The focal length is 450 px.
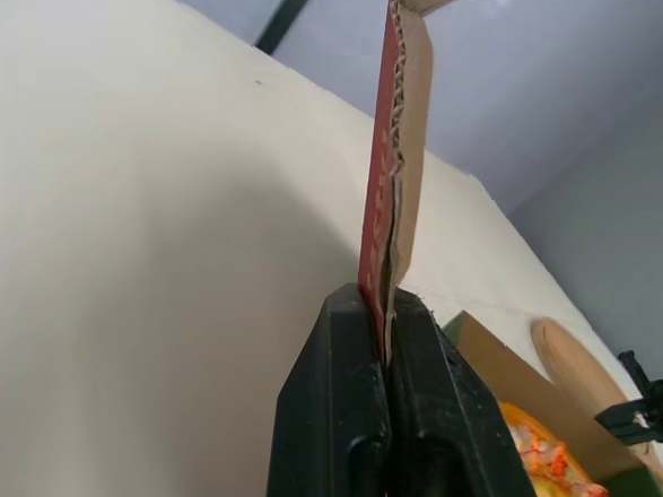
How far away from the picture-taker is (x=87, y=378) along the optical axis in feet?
0.58

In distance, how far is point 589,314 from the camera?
861 mm

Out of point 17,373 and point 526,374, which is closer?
point 17,373

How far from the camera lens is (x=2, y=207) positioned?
0.21 meters

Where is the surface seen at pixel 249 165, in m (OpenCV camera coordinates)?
(-0.070, -0.070, 0.380)

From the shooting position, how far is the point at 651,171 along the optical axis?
0.87 meters

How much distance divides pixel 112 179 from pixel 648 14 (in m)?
1.09

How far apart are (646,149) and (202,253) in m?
0.96

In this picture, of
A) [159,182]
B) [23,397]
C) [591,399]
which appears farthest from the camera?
[591,399]

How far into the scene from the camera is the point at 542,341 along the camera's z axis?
549mm

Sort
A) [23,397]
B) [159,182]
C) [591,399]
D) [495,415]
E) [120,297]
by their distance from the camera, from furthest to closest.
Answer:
[591,399]
[159,182]
[120,297]
[23,397]
[495,415]

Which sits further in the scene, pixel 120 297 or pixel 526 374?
pixel 526 374

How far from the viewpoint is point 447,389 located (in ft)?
0.20

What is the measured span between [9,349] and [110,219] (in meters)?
0.09

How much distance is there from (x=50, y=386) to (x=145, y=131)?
0.673 feet

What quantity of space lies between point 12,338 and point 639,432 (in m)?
0.46

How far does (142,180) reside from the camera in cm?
28.1

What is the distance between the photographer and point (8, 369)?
0.16 metres

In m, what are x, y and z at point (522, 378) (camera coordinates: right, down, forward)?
(0.149, 0.102, 0.349)

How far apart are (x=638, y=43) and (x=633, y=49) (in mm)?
13

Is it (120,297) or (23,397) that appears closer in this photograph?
(23,397)

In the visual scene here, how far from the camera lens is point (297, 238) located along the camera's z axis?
34.9 cm

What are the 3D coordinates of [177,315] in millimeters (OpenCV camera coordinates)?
(-79, 34, 227)
